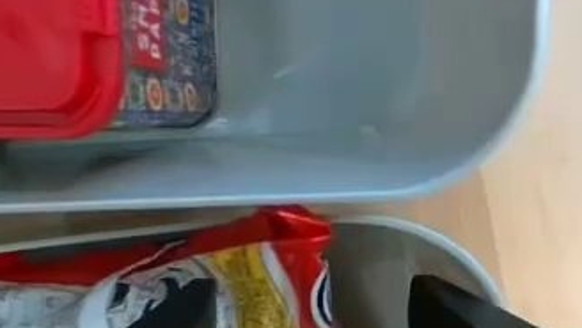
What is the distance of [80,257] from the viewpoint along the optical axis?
0.133 meters

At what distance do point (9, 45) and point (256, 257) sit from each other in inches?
2.18

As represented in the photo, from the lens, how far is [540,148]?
0.555ft

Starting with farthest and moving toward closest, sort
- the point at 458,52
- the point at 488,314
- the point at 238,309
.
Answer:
the point at 458,52 → the point at 238,309 → the point at 488,314

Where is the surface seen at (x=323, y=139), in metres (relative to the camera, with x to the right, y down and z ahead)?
(0.009, -0.007, 0.169)

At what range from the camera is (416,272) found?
0.552 ft

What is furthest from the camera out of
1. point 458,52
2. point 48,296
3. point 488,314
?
point 458,52

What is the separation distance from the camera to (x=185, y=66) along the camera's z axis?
14.0 cm

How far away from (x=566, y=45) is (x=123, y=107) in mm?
127

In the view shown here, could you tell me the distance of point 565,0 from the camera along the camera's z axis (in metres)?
0.165

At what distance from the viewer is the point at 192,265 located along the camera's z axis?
4.41 inches

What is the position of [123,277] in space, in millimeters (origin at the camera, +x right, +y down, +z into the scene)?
(-36, 24, 121)

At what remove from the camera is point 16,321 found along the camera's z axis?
0.423 feet

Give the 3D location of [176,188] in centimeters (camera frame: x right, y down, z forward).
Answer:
(-2.2, 0.5, 10.7)

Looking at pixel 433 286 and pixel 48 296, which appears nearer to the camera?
pixel 433 286

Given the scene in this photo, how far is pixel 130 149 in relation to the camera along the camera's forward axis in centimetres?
17.2

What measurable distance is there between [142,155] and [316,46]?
5.8cm

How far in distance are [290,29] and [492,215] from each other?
81mm

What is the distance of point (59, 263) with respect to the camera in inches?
5.28

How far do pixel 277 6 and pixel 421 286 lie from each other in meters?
0.099

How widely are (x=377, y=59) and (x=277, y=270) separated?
84 millimetres

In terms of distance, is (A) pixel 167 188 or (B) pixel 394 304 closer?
(A) pixel 167 188

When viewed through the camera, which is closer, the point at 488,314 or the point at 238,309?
the point at 488,314
